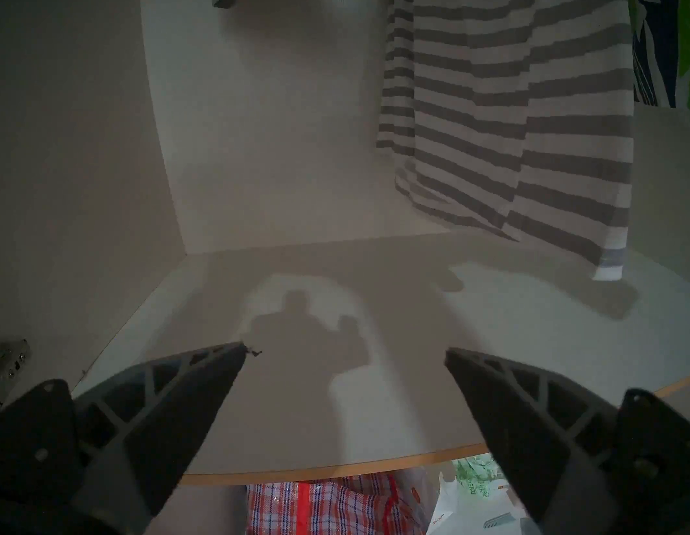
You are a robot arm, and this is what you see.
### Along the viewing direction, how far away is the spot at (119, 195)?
0.448m

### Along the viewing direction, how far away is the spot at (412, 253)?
0.635m

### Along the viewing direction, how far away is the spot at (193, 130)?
0.582m

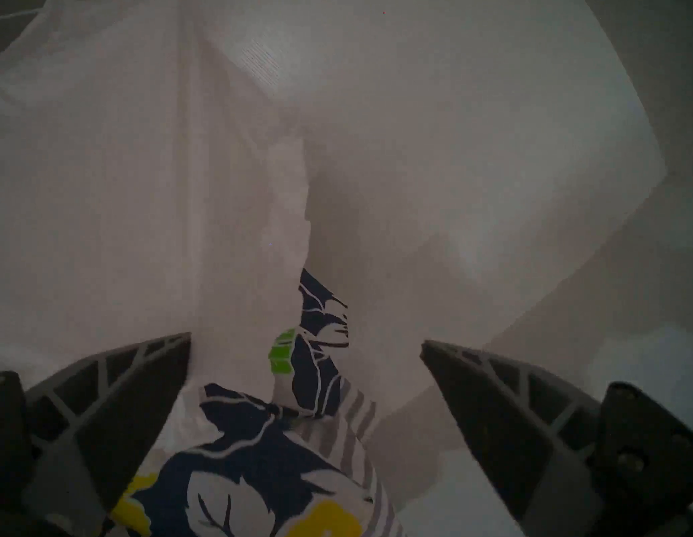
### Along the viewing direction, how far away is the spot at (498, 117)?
0.517m

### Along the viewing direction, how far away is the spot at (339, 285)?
0.586m

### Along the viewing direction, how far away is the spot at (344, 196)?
0.532m

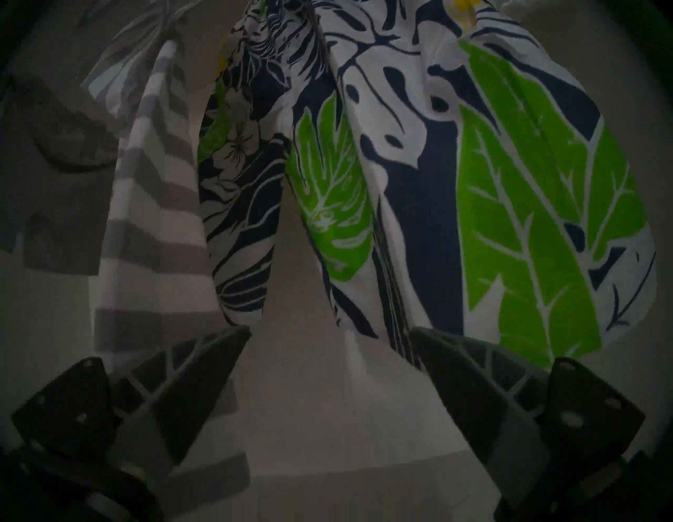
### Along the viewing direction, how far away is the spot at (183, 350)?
0.081m

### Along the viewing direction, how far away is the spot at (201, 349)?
0.083m

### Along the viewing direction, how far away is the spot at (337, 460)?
0.431m

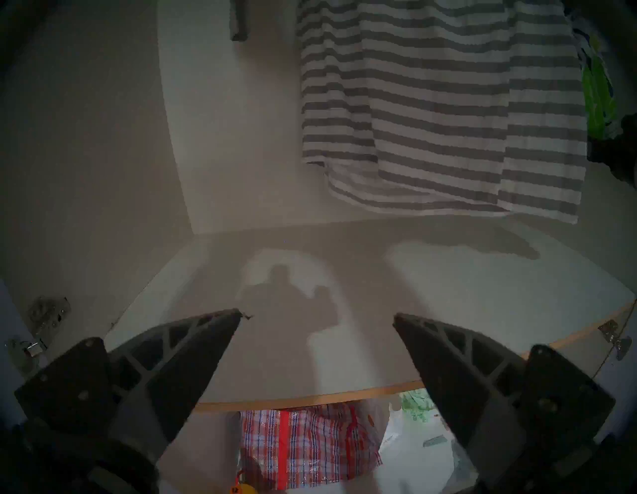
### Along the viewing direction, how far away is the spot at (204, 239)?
0.649m

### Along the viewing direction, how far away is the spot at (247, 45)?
0.497m

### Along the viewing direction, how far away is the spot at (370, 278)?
0.431m

